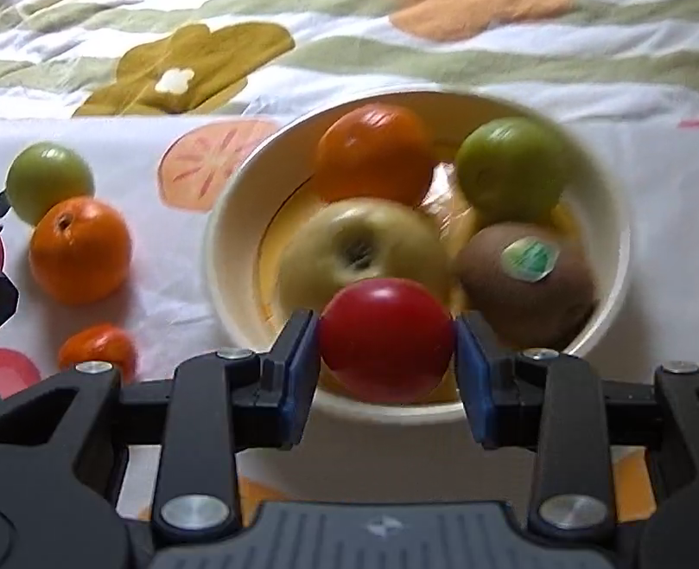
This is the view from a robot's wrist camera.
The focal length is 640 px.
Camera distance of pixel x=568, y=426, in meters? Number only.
0.078

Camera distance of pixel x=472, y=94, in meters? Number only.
0.343

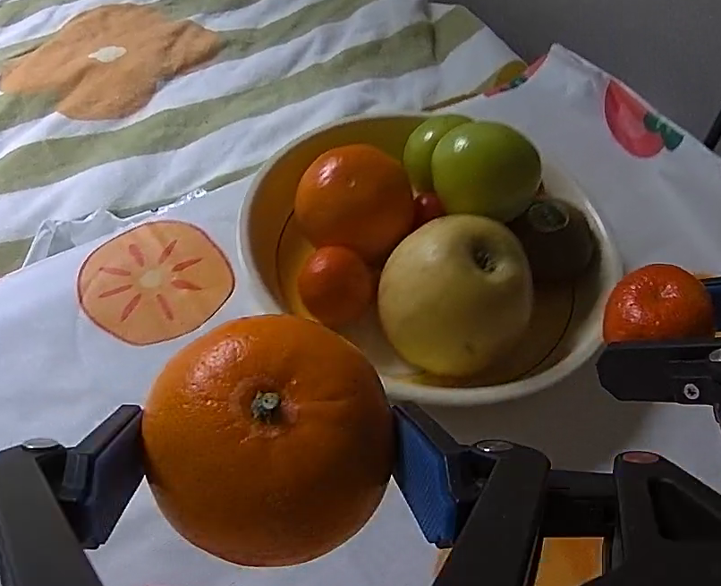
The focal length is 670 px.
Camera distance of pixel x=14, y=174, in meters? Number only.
0.637

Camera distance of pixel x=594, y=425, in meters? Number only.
0.313

